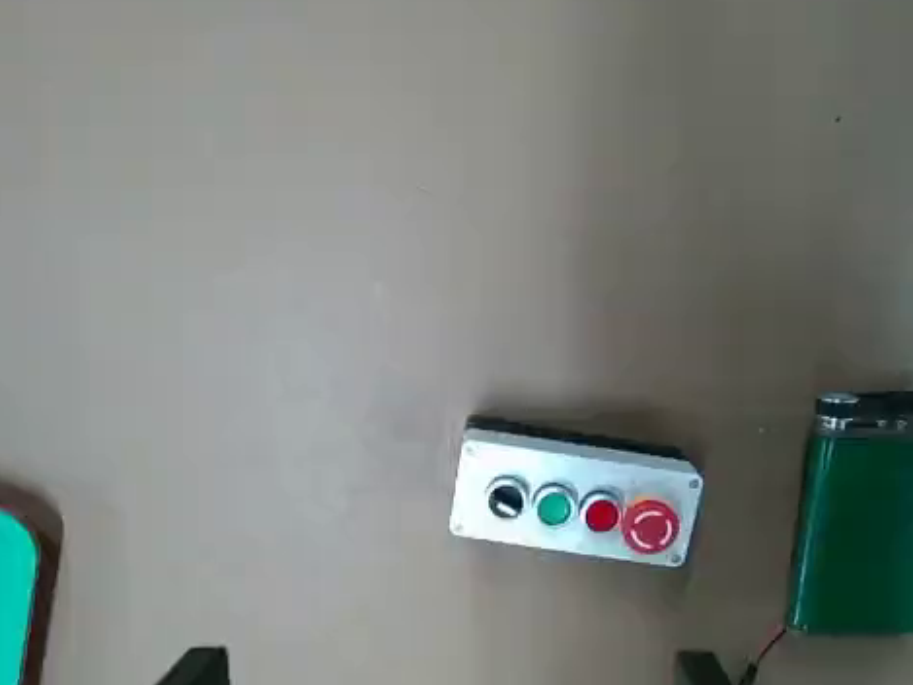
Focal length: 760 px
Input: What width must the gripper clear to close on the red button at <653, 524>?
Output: That'd be about 37 millimeters.
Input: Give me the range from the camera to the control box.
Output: Looks like 519 millimeters.
